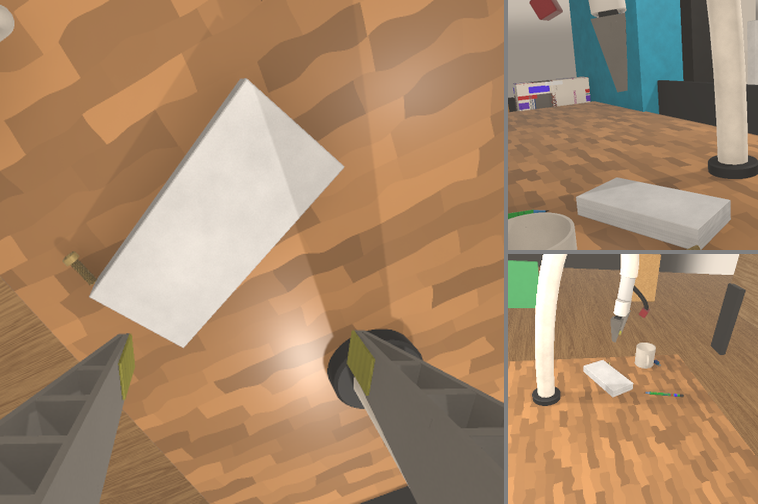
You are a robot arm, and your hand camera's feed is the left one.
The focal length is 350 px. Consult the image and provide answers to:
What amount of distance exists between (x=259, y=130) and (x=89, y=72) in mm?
118

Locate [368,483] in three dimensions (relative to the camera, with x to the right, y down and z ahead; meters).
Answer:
(0.147, 0.298, 0.472)

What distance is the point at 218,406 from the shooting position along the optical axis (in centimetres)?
37.1

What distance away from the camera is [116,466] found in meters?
1.307

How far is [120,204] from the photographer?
0.263 meters

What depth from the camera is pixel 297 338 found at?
349 millimetres

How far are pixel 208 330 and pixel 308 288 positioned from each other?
9.9 centimetres

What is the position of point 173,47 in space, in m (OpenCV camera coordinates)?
(-0.051, -0.133, 0.227)

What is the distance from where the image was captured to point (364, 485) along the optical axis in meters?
0.472

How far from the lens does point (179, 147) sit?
0.254 metres

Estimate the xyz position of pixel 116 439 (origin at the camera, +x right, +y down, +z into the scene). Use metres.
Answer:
(-0.498, 0.690, 1.248)

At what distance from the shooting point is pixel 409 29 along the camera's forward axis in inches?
9.90

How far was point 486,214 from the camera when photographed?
326mm

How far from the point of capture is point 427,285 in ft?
1.142
